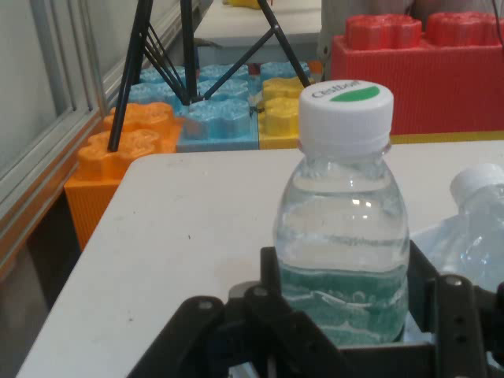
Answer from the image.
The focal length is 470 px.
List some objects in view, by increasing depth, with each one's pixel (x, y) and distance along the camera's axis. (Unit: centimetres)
- black tripod: [144, 40], 78.6 cm
- red plastic block: [450, 82], 80.5 cm
- orange plastic block: [152, 128], 84.2 cm
- yellow plastic block: [407, 138], 85.0 cm
- blue plastic block: [228, 124], 85.3 cm
- yellow plastic block: [278, 124], 86.2 cm
- blue plastic block: [143, 93], 98.6 cm
- blue plastic block: [232, 88], 100.3 cm
- blue plastic block: [151, 75], 112.4 cm
- blue plastic block: [269, 70], 113.2 cm
- blue plastic block: [212, 72], 113.7 cm

